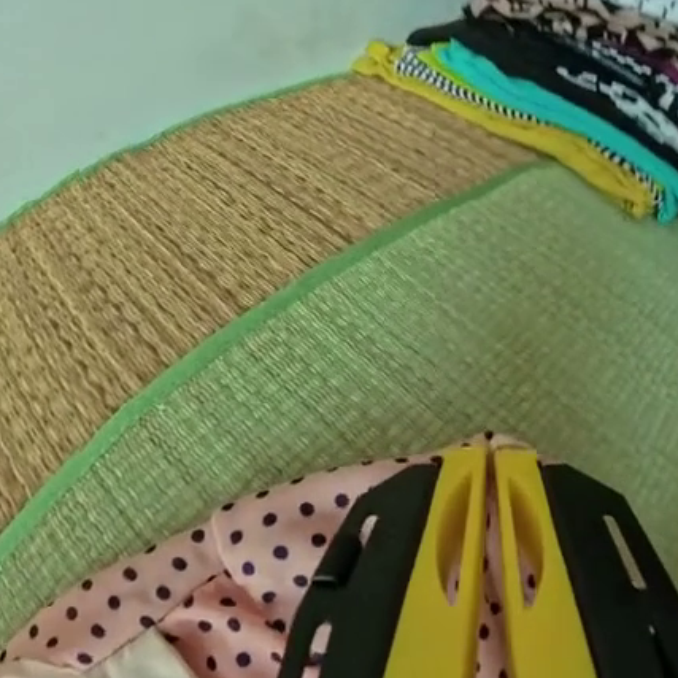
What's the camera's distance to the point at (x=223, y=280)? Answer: 12.2 in.
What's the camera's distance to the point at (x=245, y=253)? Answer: 12.9 in.
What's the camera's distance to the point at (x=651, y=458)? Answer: 8.8 in.
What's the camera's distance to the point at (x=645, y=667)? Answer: 1.7 in.
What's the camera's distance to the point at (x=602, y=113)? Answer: 15.1 in.
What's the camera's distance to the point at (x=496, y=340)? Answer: 11.0 in.
